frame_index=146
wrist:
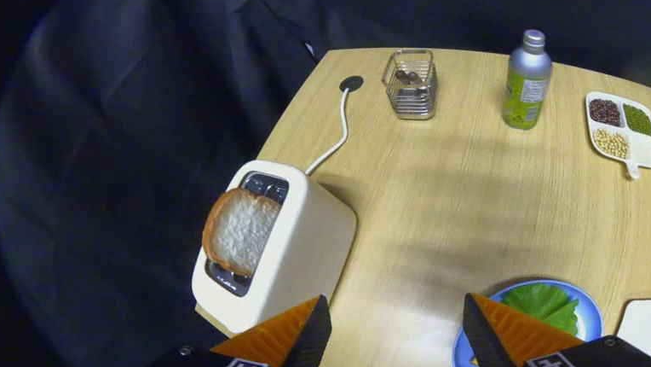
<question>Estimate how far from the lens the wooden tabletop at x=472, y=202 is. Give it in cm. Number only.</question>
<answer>36.2</answer>
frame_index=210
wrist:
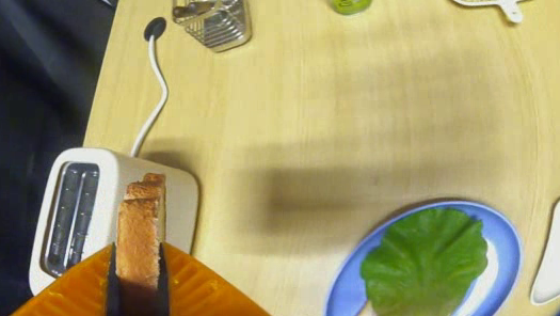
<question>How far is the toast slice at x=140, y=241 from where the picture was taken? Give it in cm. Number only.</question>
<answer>12.1</answer>
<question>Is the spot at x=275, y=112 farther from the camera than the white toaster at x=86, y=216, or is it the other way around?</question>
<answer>spot at x=275, y=112</answer>
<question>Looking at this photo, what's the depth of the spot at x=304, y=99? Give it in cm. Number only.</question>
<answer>43.4</answer>
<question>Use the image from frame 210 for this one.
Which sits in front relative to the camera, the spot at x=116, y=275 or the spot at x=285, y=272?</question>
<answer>spot at x=116, y=275</answer>
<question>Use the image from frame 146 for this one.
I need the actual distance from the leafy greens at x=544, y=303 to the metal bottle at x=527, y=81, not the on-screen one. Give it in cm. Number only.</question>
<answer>33.9</answer>
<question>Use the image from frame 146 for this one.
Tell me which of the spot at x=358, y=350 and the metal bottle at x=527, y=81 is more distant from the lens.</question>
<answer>spot at x=358, y=350</answer>
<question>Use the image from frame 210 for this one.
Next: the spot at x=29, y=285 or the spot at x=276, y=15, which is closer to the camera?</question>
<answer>spot at x=276, y=15</answer>
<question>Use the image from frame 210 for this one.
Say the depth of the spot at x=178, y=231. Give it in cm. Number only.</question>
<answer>39.7</answer>
